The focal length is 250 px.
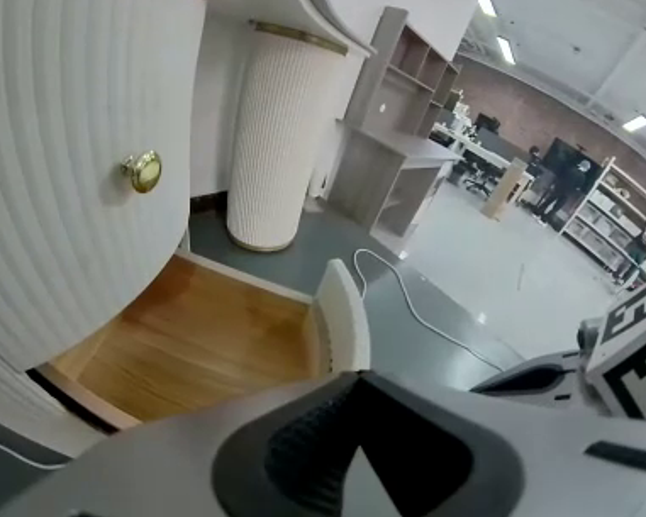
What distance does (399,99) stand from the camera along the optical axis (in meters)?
1.374

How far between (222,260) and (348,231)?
23.79 inches

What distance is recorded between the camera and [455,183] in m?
3.707

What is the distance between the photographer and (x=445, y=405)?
7.2cm

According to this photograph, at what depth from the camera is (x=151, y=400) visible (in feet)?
0.897

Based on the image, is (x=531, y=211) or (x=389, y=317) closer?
(x=389, y=317)

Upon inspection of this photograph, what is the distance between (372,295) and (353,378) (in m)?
0.860

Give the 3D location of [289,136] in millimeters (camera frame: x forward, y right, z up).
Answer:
(692, -102, 349)

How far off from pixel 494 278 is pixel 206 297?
7.372ft

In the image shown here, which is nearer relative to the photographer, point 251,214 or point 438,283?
point 251,214

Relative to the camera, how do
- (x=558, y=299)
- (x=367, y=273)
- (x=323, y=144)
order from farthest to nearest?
(x=558, y=299)
(x=323, y=144)
(x=367, y=273)

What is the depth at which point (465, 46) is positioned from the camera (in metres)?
3.911

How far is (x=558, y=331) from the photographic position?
157.7cm

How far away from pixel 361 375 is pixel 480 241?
2.797 m

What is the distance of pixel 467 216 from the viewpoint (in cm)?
276.9

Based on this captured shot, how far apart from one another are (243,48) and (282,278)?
77.9 centimetres

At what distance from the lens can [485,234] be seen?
99.51 inches

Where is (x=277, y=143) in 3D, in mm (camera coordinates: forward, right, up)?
(696, -136, 329)

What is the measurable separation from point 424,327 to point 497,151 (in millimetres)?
3239

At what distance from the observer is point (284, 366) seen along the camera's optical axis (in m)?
0.353

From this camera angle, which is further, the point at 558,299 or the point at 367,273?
the point at 558,299

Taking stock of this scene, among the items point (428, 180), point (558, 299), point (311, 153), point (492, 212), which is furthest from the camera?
point (492, 212)

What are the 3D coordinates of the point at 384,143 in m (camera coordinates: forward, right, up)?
(1.096, 0.275, 0.536)
